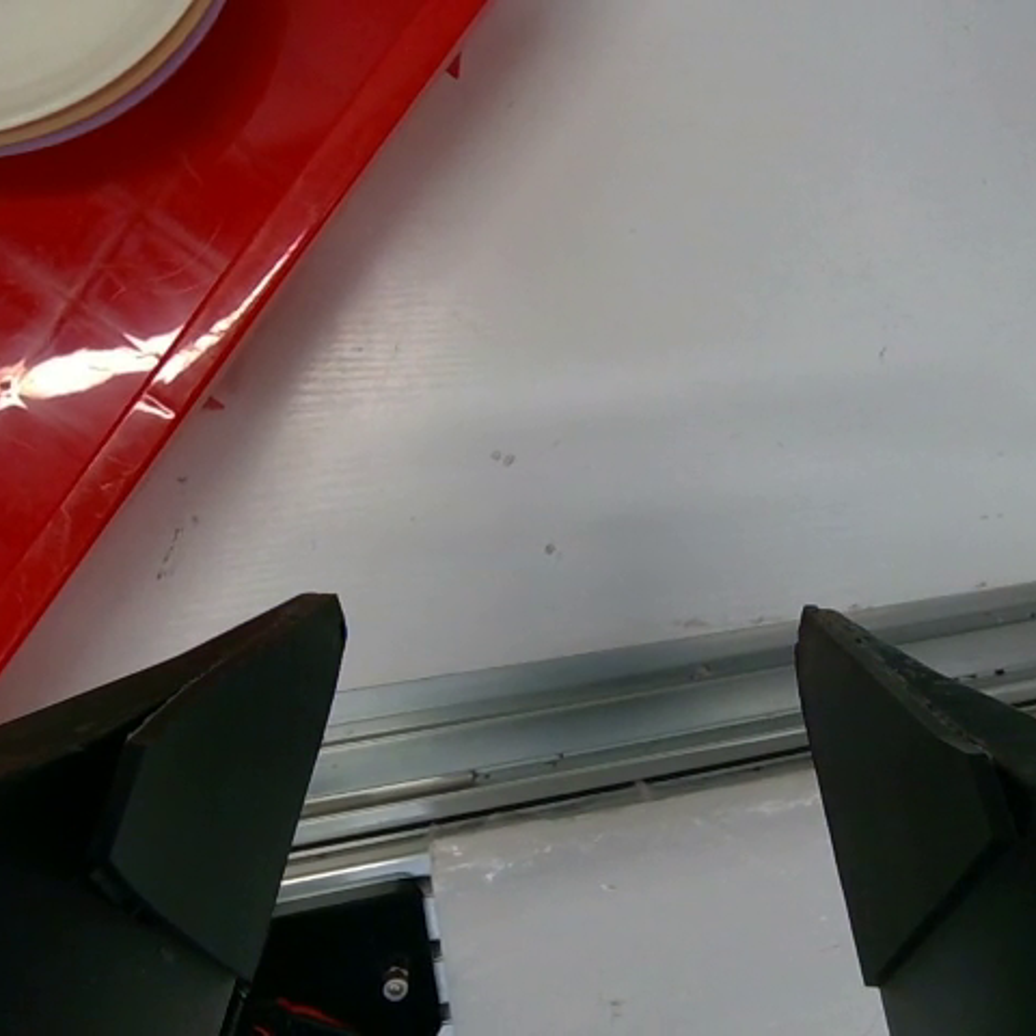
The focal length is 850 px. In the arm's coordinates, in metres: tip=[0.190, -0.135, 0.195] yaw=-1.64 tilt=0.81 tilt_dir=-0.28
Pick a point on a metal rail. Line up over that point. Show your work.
Metal rail: at (771, 668)
Going straight down, the gripper lands at: (479, 521)
Error right in the image ≈ 0.126 m
Error up in the image ≈ -0.065 m
Image right, in the arm's axes = (cos(yaw), sin(yaw)) = (cos(-1.64), sin(-1.64)) = (-0.069, -0.998)
Image up, in the arm's axes = (-sin(yaw), cos(yaw)) = (0.998, -0.069)
Move = error right * image right + error up * image up = 0.126 * (-0.069, -0.998) + (-0.065) * (0.998, -0.069) = (-0.074, -0.121) m
Target = tip + move = (0.190, -0.135) + (-0.074, -0.121) = (0.116, -0.256) m
Distance to move = sqrt((-0.074)^2 + (-0.121)^2) = 0.142 m
Lined up to begin with (within 0.02 m)? 0.142 >= 0.02, so no
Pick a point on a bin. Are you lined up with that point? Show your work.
Bin: at (100, 279)
Going straight down, the gripper lands at: (479, 521)
Error right in the image ≈ -0.130 m
Error up in the image ≈ 0.085 m
Image right, in the arm's axes = (cos(yaw), sin(yaw)) = (cos(-1.64), sin(-1.64)) = (-0.069, -0.998)
Image up, in the arm's axes = (-sin(yaw), cos(yaw)) = (0.998, -0.069)
Move = error right * image right + error up * image up = -0.130 * (-0.069, -0.998) + 0.085 * (0.998, -0.069) = (0.094, 0.124) m
Target = tip + move = (0.190, -0.135) + (0.094, 0.124) = (0.284, -0.011) m
Distance to move = sqrt(0.094^2 + 0.124^2) = 0.156 m
Lined up (within 0.02 m)? 0.156 >= 0.02, so no
